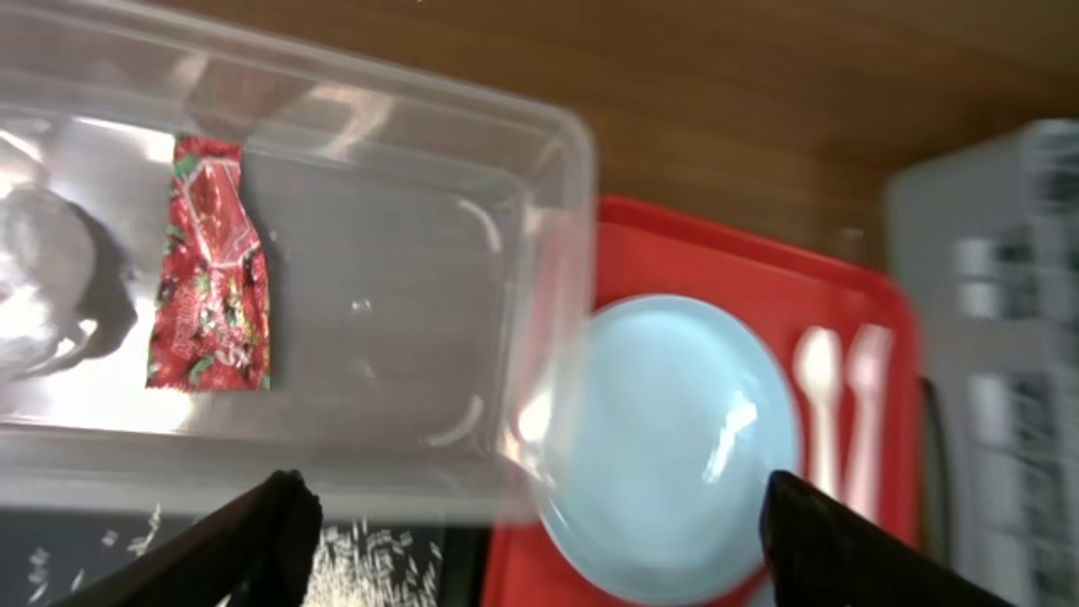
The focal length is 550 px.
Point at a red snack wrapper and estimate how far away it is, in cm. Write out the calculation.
Location: (213, 268)
Edge pixels: (208, 139), (208, 390)
Apparent size = 390 − 139 = 251 px
True size ≈ 13.4 cm
Depth = focal length × true size / apparent size = 550 × 13.4 / 251 = 29.4 cm
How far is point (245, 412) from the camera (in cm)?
28.6
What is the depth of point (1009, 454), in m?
0.351
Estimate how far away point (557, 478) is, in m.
0.229
